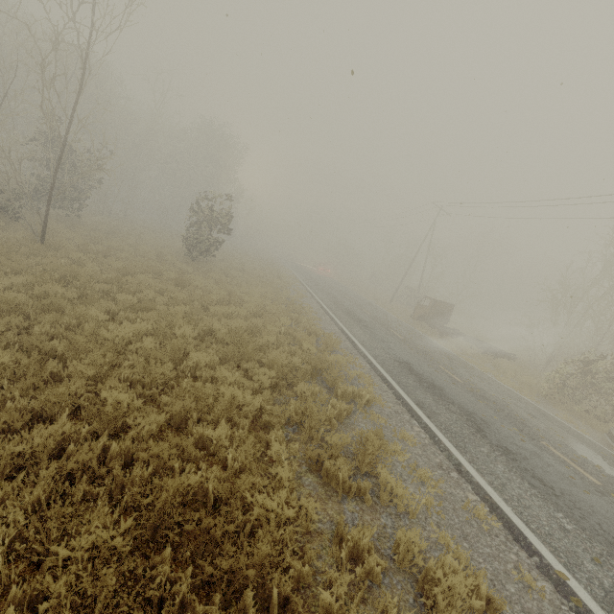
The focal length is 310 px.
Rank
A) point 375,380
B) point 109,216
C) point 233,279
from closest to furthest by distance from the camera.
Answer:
point 375,380 → point 233,279 → point 109,216

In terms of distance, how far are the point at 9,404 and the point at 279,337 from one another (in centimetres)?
718

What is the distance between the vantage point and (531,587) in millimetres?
4168

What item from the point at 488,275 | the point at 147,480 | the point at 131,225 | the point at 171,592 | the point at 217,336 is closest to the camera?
the point at 171,592

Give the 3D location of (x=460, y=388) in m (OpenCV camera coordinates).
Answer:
(5.58, 2.94, 11.13)

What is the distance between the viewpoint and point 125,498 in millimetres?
3625

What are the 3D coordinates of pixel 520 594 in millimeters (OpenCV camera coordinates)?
(2795, 3762, 4020)

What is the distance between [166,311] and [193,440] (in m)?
5.47

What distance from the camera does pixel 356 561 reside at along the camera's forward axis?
3.77 m

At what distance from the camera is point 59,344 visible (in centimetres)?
620

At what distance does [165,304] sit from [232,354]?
4320 mm

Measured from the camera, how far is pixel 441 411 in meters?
8.66

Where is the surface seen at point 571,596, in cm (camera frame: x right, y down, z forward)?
(354, 388, 411)

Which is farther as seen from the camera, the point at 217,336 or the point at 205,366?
the point at 217,336

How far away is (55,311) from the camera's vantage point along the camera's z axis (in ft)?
24.4

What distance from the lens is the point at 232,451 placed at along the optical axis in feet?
16.2

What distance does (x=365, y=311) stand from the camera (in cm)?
2205

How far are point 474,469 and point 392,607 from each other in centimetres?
402

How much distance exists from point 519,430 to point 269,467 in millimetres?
8050

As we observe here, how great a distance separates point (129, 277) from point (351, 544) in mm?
11064

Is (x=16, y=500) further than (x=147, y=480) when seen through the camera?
No

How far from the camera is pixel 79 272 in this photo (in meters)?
9.81

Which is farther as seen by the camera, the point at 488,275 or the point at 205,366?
the point at 488,275
